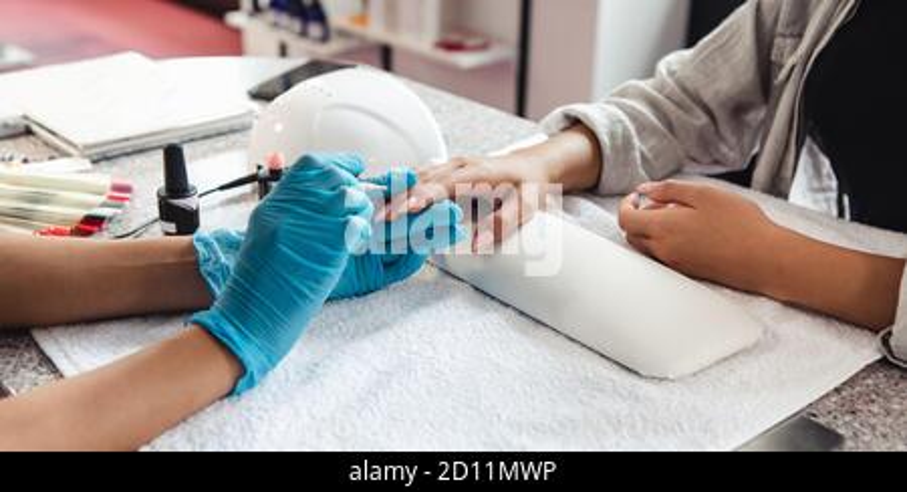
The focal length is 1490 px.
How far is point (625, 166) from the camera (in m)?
1.324
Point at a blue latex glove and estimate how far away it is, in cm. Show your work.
Position in the image: (367, 267)
Edge pixels: (200, 269), (464, 230)
Span in the image = sqrt((464 - 200)^2 + (269 - 230)^2) = 267 px
Physical span ≈ 20.0 cm
Depth = focal length * physical span / span in the image = 1490 * 20.0 / 267 = 111.6 cm
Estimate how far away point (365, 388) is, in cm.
101.9
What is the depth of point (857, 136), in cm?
137.1
